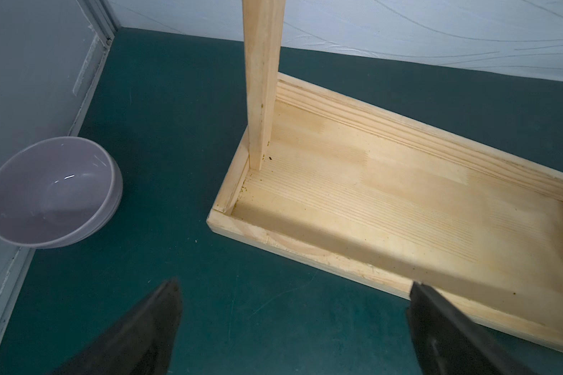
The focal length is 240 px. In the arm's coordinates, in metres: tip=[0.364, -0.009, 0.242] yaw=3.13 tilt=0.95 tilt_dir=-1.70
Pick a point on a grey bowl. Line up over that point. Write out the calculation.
Grey bowl: pixel (53, 192)
Going straight down, the gripper lands at: (265, 295)
Offset right in the image ≈ -0.264 m
Offset up in the image ≈ 0.105 m
Image right, in the arm's axes = (cos(yaw), sin(yaw)) = (cos(3.13), sin(3.13)) = (-1.000, 0.012)
Image up, in the arm's axes = (-sin(yaw), cos(yaw)) = (-0.012, -1.000)
Move = offset right × image right + offset up × image up = -0.264 × (-1.000, 0.012) + 0.105 × (-0.012, -1.000) = (0.263, -0.108) m
Goal = tip + move = (0.364, -0.009) + (0.263, -0.108) = (0.627, -0.117) m
Distance to move = √(0.263² + (-0.108)²) = 0.284 m
Lined up already (within 0.02 m)? 0.284 ≥ 0.02, so no
